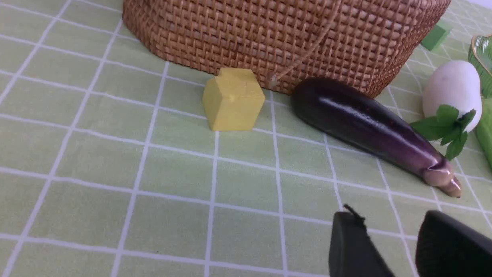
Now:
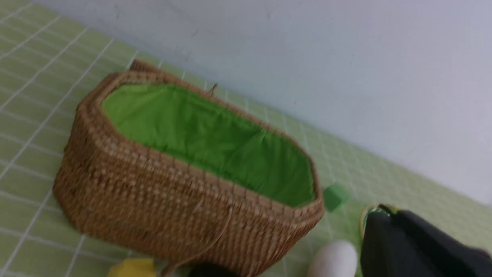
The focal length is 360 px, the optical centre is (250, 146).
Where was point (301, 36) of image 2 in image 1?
out of view
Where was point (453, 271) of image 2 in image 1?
on the gripper
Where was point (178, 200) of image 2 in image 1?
out of view
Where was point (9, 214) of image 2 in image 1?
[82, 39]
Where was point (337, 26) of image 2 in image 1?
out of view
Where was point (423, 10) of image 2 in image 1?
out of view
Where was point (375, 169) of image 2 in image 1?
[466, 16]
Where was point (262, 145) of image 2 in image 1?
out of view
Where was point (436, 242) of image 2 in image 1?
on the gripper
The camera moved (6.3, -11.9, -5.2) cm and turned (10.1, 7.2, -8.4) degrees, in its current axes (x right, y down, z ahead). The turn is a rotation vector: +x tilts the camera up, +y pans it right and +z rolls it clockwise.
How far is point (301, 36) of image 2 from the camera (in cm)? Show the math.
Match in image 1: out of view, so can't triangulate
Depth by eye ≈ 72.9 cm
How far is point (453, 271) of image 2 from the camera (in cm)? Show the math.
Match in image 1: it moves with the camera, so can't triangulate
Depth by eye ≈ 8.5 cm
